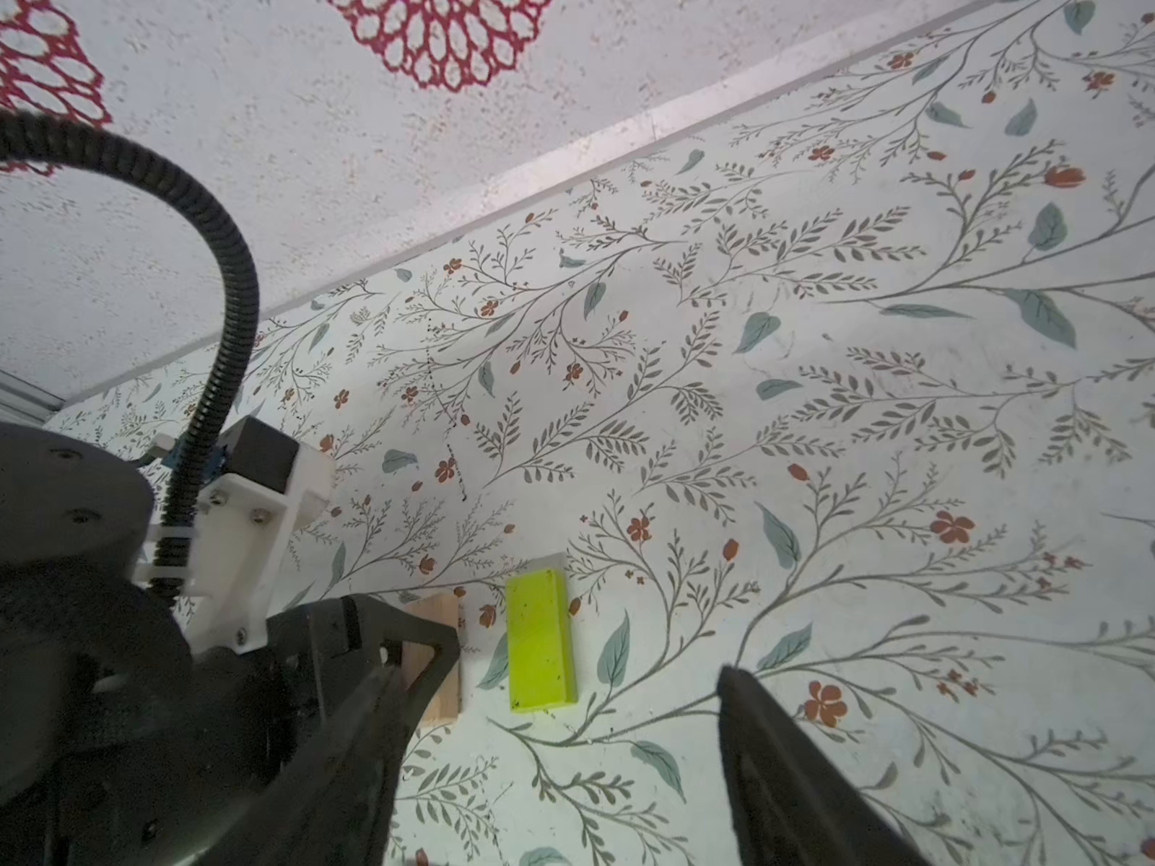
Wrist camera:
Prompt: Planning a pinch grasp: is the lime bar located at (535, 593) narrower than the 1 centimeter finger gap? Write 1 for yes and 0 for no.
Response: 0

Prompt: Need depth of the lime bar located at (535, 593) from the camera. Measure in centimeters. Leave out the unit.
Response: 25.2

